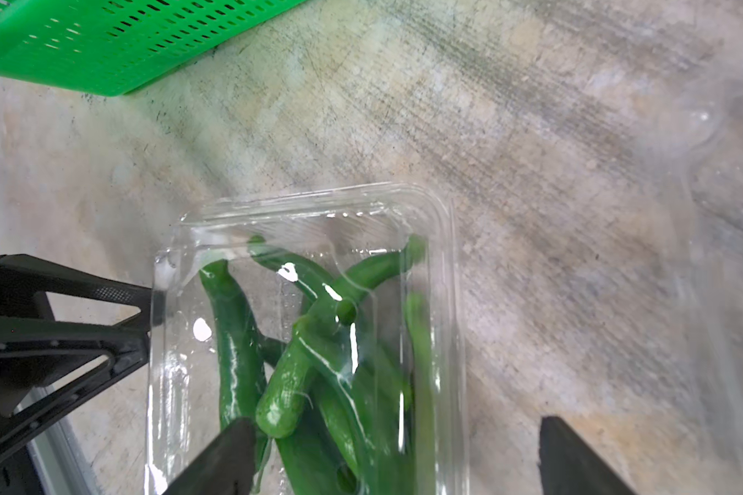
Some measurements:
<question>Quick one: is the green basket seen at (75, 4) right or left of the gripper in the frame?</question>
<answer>Left</answer>
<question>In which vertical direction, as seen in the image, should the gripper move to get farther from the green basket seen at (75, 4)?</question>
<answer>Down</answer>
